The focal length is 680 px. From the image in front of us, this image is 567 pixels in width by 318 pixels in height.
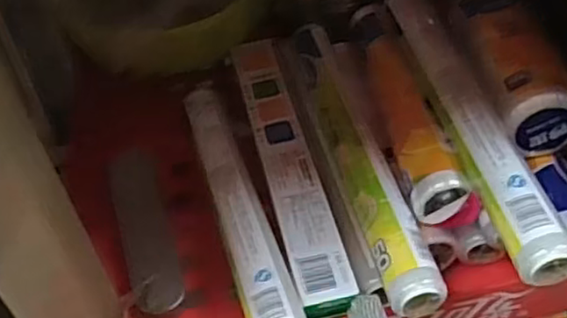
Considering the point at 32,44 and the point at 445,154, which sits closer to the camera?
the point at 445,154

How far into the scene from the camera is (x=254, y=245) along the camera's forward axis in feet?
1.557

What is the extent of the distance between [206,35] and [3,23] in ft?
0.800

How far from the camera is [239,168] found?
54.5 cm

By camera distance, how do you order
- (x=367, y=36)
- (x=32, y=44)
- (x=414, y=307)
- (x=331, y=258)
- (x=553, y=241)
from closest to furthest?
(x=553, y=241)
(x=414, y=307)
(x=331, y=258)
(x=367, y=36)
(x=32, y=44)

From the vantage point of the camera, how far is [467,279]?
50.1cm

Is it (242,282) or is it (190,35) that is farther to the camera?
(190,35)

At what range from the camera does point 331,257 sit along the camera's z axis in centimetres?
48.1

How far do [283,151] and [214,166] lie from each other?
0.058 m

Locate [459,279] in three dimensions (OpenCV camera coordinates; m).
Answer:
(0.131, 0.090, 0.503)

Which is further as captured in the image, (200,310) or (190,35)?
(190,35)

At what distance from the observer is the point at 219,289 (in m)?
0.520

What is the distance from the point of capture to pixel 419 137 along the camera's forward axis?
500mm

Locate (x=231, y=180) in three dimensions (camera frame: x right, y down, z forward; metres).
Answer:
(-0.041, 0.017, 0.530)

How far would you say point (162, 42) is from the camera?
57.6 centimetres

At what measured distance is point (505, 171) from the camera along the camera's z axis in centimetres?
43.0

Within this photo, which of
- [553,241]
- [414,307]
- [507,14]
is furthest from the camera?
[507,14]

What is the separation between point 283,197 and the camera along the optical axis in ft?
1.710

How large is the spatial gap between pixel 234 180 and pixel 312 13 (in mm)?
214

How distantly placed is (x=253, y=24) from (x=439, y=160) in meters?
0.271

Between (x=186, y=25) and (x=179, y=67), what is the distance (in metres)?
0.045

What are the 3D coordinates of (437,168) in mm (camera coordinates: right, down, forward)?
(109, 7, 478)

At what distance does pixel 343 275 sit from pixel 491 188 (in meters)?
0.117
